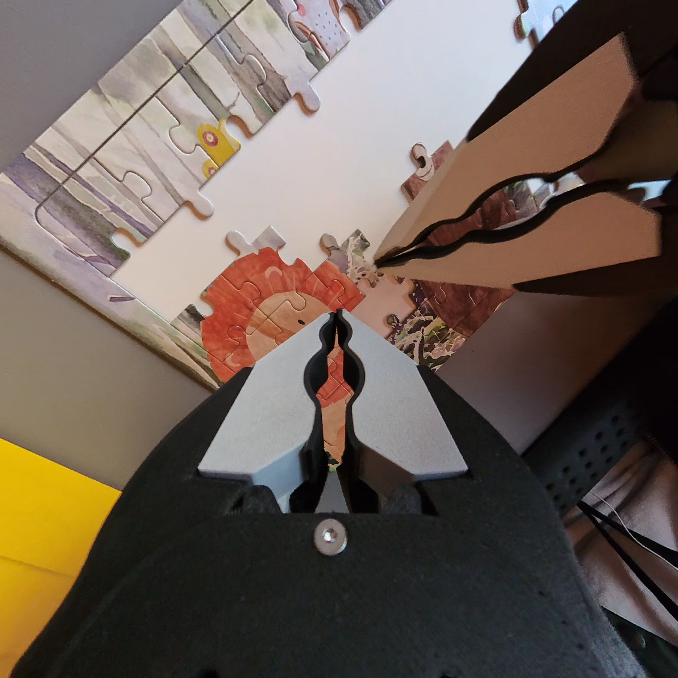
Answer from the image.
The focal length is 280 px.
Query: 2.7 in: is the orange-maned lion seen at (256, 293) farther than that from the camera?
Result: yep
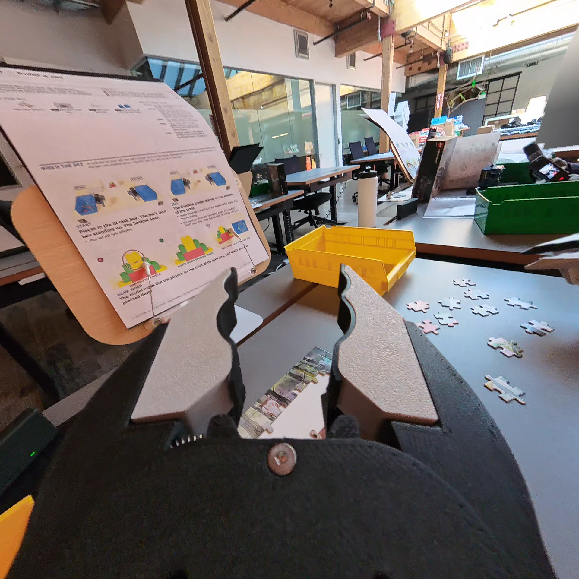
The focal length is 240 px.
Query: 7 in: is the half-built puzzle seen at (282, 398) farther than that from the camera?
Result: yep
